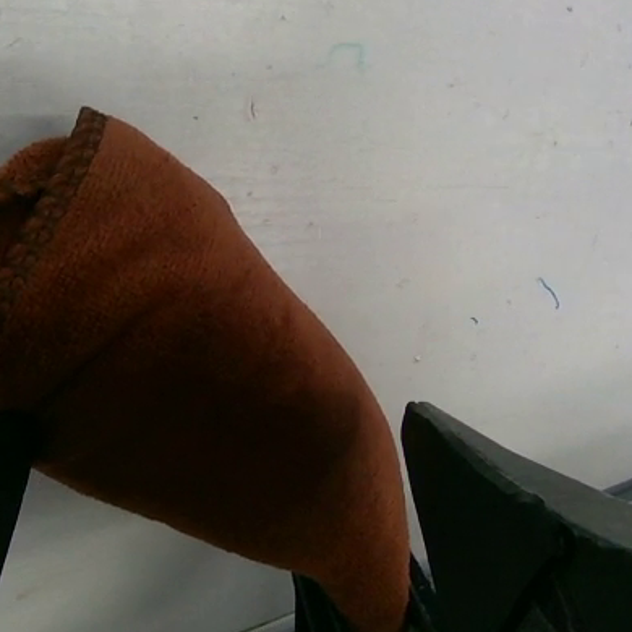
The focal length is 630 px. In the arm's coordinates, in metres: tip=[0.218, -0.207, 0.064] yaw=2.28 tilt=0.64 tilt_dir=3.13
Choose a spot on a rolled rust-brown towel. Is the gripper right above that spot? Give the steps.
Rolled rust-brown towel: pixel (164, 402)
Going straight down, the gripper lands at: (218, 412)
Offset right in the image ≈ -0.016 m
Offset up in the image ≈ 0.012 m
Image right, in the arm's axes = (cos(yaw), sin(yaw)) = (cos(2.28), sin(2.28)) = (-0.651, 0.759)
Image up, in the arm's axes = (-sin(yaw), cos(yaw)) = (-0.759, -0.651)
Move = offset right × image right + offset up × image up = -0.016 × (-0.651, 0.759) + 0.012 × (-0.759, -0.651) = (0.001, -0.020) m
Target = tip + move = (0.218, -0.207) + (0.001, -0.020) = (0.219, -0.227) m
Length of the move = √(0.001² + (-0.020)²) = 0.02002 m
Lined up (within 0.02 m)? 0.02002 ≥ 0.02, so no
